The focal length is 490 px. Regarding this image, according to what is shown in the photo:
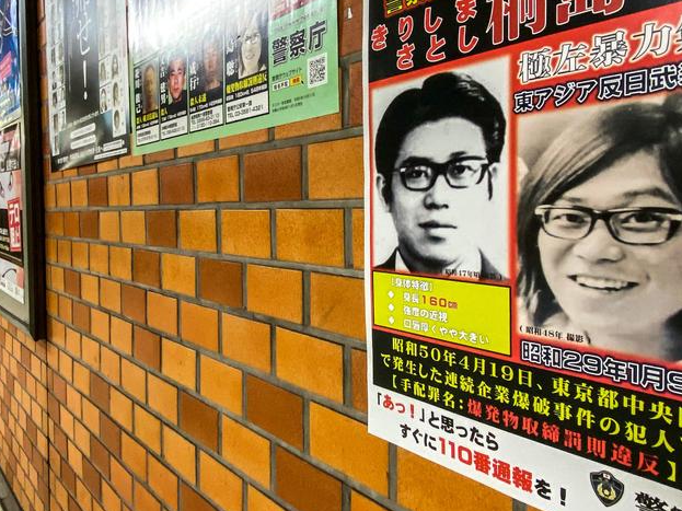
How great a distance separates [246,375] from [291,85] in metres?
0.49

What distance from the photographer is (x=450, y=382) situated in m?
0.56

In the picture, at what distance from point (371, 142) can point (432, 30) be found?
146mm

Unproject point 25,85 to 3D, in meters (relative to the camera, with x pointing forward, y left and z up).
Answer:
(1.65, 1.13, 0.61)

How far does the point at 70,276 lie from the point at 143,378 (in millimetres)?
591

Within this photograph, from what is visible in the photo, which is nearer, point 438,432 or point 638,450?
point 638,450

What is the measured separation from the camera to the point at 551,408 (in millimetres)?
480

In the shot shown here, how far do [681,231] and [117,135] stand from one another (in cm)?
116

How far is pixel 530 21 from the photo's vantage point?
443 millimetres

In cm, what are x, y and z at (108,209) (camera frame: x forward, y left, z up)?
(128, 62, 13)

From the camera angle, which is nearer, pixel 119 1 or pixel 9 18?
pixel 119 1

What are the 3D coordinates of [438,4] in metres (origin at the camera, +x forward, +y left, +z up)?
(0.51, -0.10, 0.27)

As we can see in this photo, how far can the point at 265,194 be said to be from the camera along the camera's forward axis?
2.55 feet

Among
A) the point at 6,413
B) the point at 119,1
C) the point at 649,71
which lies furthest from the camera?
the point at 6,413

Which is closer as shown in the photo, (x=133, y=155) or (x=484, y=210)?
(x=484, y=210)

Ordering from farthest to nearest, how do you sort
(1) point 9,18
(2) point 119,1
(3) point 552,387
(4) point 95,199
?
(1) point 9,18
(4) point 95,199
(2) point 119,1
(3) point 552,387

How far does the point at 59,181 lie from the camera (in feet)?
5.19

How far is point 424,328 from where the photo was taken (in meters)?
0.57

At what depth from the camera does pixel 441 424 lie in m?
0.57

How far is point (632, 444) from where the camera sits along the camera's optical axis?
1.42ft

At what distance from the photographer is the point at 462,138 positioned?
514 mm

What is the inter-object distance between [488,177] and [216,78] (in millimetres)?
550

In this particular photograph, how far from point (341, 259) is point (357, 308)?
7 centimetres
